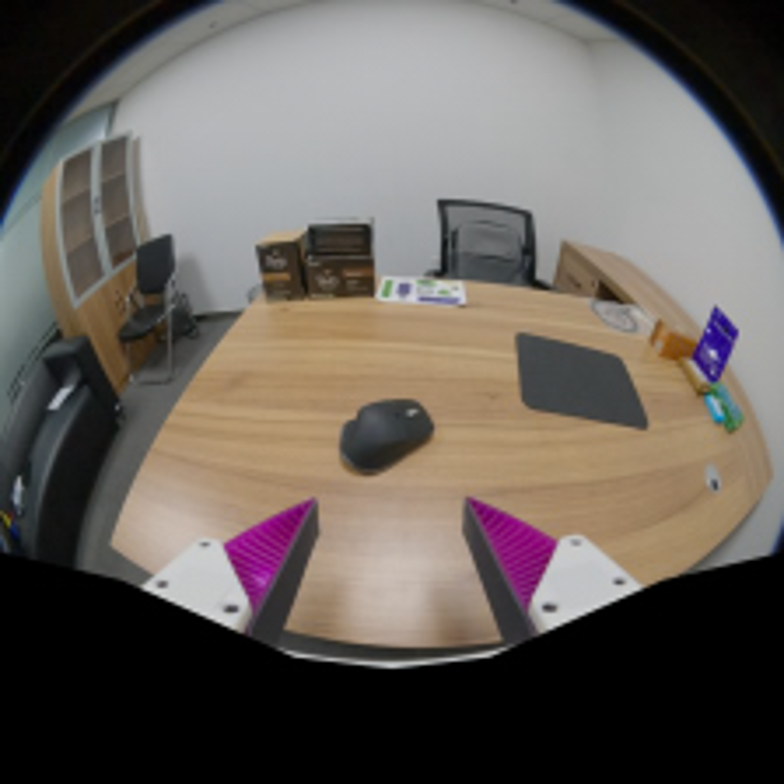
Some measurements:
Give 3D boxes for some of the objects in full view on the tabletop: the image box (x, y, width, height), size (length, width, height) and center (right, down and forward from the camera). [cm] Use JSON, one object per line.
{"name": "black computer mouse", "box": [340, 399, 94, 73], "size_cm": [11.2, 6.2, 4.6], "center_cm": [-0.5, 4.9, 35.2]}

